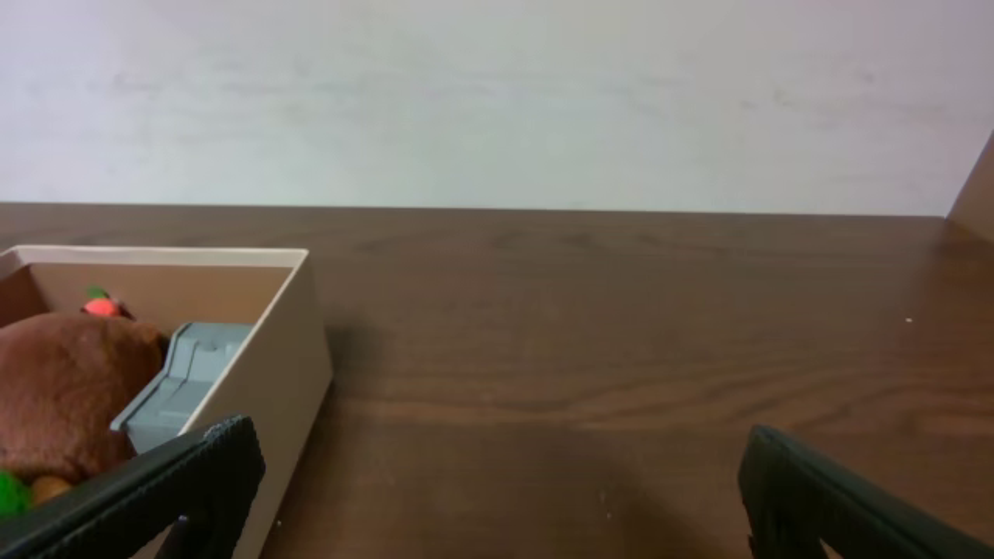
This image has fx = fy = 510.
Question: Please report the distance between the lens and the box @ [180, 286]. No need to be exact.
Answer: The box @ [180, 286] sits 311 mm from the camera.

Question: What distance is the brown plush animal from the camera at? No need to be exact.
Answer: The brown plush animal sits 250 mm from the camera.

Question: The box @ [180, 286] is on the left or the right of the end effector?
Answer: The box @ [180, 286] is positioned to the gripper's left.

Question: The brown plush animal on the left side of the tool? Answer yes or no.
Answer: Yes.

